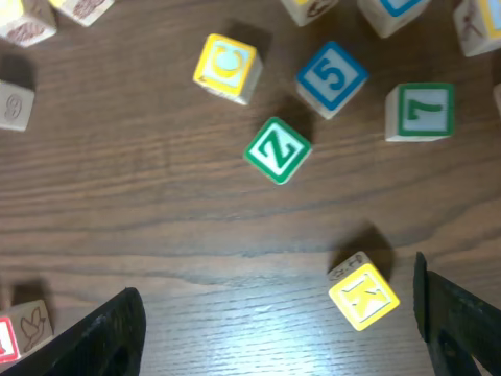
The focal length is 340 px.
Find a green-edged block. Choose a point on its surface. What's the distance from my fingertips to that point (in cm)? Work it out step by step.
Where the fingertips would meet: pixel (269, 311), depth: about 9.5 cm
Green-edged block: pixel (277, 153), depth: about 19.7 cm
Forward = object depth - fingertip depth = 19.7 - 9.5 = 10.2 cm
Right of the fingertips: about 0.4 cm
Down from the fingertips: about -5.4 cm
Distance = sqrt(forward^2 + right^2 + down^2) = sqrt(10.2^2 + 0.4^2 + (-5.4)^2) = 11.5 cm
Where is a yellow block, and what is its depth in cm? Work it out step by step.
Position in the image: (362, 296)
Edge pixels: (348, 276), (379, 318)
Size in the image = sqrt((379 - 348)^2 + (318 - 276)^2) = 52 px
True size: about 3.0 cm
Distance = focal length * true size / size in the image = 340 * 3.0 / 52 = 19.6 cm
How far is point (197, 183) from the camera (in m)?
0.234
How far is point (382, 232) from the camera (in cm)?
22.2
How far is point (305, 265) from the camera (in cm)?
22.8
